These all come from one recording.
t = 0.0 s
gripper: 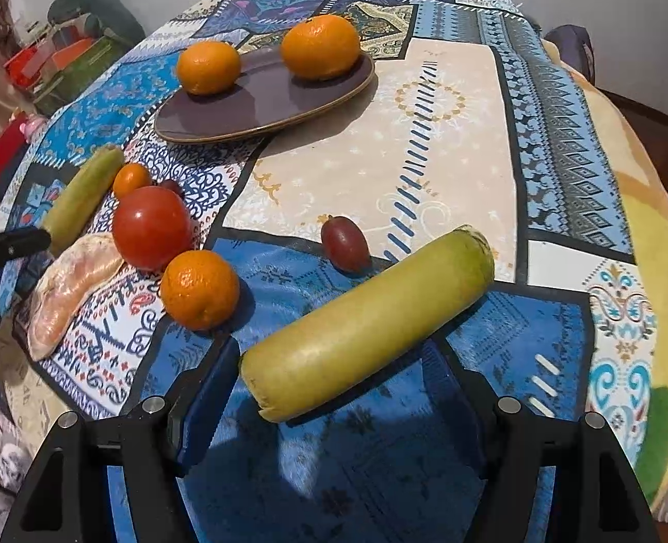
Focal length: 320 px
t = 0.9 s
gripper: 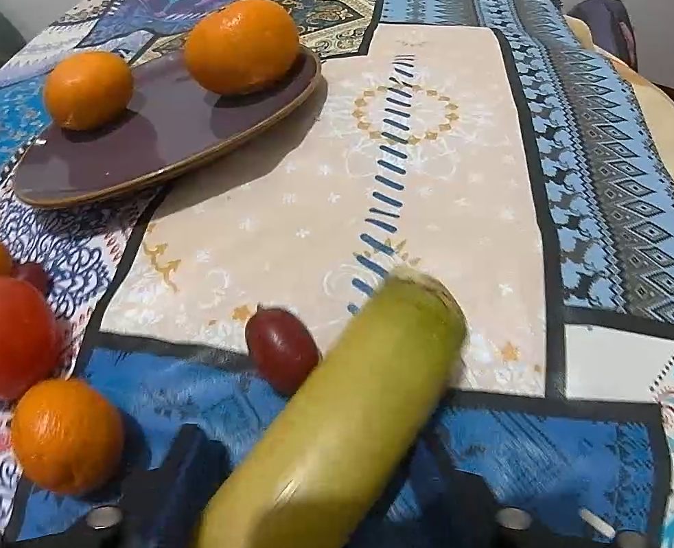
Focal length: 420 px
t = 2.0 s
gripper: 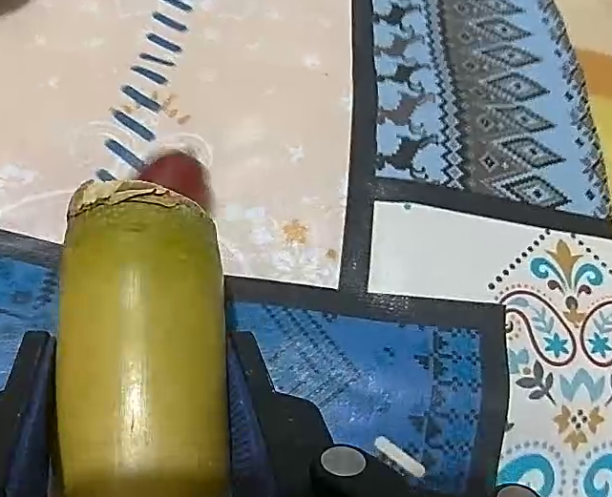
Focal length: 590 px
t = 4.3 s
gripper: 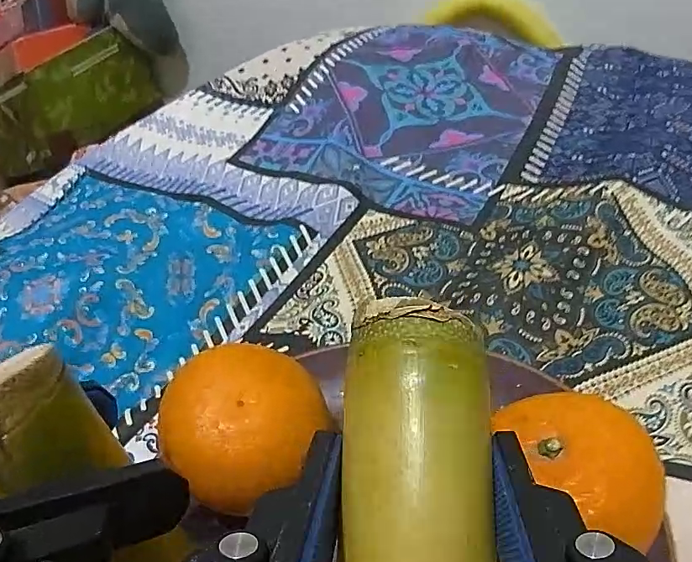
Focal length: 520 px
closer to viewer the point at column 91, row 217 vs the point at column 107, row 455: the point at column 107, row 455
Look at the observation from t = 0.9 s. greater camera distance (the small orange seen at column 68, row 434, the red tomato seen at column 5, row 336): the red tomato
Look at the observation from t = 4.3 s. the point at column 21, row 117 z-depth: 117.1 centimeters
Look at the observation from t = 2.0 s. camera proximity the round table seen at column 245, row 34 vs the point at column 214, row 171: the point at column 214, row 171
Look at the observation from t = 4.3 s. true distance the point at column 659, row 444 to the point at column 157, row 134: 43.2 centimeters
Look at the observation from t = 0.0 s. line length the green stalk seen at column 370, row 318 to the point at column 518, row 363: 7.4 centimeters
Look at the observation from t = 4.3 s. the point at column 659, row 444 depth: 17.4 centimeters
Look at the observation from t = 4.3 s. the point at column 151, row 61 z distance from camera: 142.6 centimeters
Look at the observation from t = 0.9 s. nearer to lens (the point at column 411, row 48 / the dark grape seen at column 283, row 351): the dark grape seen at column 283, row 351
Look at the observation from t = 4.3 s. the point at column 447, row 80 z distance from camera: 41.7 centimeters
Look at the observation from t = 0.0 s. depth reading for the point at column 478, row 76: 21.6 centimeters
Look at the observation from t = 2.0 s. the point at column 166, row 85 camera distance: 17.0 centimeters
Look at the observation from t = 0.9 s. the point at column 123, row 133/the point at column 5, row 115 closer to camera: the point at column 123, row 133
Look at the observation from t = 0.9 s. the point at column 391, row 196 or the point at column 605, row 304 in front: the point at column 605, row 304
